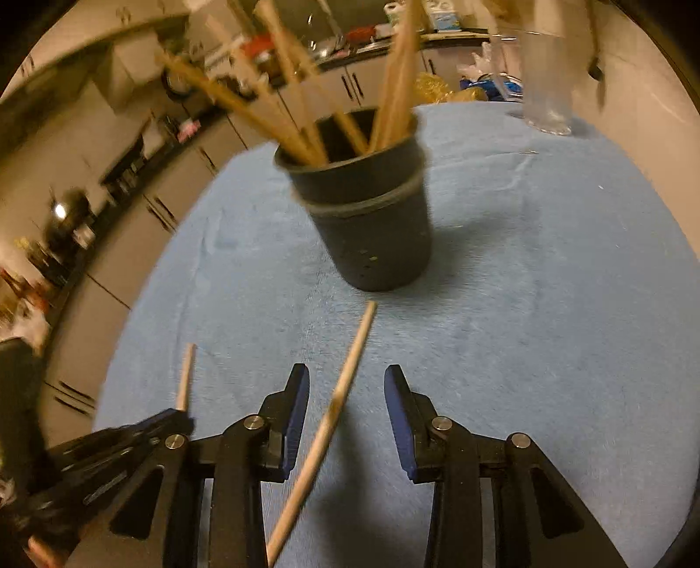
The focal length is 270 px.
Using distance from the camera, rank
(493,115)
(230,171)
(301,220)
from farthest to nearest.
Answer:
(230,171), (493,115), (301,220)

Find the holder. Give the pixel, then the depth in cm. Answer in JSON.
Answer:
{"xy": [372, 223], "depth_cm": 13.0}

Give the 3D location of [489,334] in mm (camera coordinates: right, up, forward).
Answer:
(85, -19, 141)

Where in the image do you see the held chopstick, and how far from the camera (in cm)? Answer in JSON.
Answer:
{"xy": [184, 375], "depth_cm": 20.1}

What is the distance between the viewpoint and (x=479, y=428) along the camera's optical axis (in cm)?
11.6

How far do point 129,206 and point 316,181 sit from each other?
103.2 cm

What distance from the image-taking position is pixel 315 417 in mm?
150

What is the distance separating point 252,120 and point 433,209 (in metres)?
0.159

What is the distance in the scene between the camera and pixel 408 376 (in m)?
0.146

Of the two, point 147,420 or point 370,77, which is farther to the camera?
point 370,77

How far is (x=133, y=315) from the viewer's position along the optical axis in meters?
0.293

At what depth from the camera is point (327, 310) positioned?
0.622 ft

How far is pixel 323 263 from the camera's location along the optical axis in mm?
216

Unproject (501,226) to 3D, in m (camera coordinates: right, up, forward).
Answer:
(0.122, 0.059, 0.178)

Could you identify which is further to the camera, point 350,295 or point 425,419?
point 350,295

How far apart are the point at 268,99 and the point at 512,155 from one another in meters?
0.252

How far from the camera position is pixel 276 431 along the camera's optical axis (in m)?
0.073

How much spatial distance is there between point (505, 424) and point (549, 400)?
0.029 m

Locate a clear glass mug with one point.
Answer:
(545, 79)

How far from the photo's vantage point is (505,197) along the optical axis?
0.192 metres
